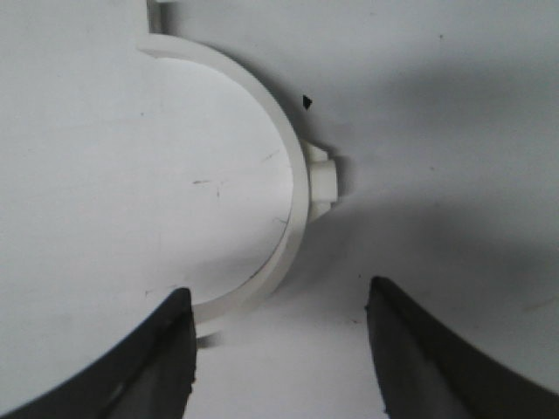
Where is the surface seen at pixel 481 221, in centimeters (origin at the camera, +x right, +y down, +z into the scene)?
(9.2, 1.0, 19.5)

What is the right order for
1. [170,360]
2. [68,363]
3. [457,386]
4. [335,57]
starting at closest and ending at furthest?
[457,386] < [170,360] < [335,57] < [68,363]

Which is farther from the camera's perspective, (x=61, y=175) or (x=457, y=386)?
(x=61, y=175)

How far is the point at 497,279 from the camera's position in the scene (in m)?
0.20

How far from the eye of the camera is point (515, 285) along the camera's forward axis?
0.20 m

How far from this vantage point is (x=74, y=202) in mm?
194

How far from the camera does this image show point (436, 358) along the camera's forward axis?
7.5 cm

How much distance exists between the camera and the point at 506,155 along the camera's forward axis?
19.0cm

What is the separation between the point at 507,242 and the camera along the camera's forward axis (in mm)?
196

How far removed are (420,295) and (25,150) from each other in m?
0.19

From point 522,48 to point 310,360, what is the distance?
0.17 metres

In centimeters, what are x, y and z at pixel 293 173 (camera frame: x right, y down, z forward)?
(0.7, -1.1, 17.5)

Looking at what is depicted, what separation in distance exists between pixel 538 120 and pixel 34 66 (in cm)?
21.7

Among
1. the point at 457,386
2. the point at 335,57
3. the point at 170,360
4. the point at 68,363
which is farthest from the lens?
the point at 68,363

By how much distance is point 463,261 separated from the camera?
0.20 m

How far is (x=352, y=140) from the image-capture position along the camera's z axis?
7.46 inches

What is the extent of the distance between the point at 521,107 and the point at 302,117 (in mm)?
94

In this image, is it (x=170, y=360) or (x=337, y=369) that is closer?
(x=170, y=360)

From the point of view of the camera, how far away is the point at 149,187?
0.632 feet

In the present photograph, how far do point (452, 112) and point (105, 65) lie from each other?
15.0 cm

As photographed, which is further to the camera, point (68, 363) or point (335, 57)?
point (68, 363)

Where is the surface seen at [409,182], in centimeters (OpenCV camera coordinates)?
(5.9, -0.7, 19.2)

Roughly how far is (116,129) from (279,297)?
0.10 m
